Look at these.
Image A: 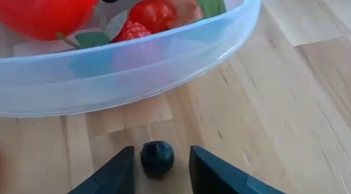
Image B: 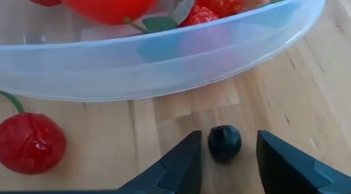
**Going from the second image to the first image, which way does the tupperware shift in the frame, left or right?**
left

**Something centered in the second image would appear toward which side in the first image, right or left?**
left

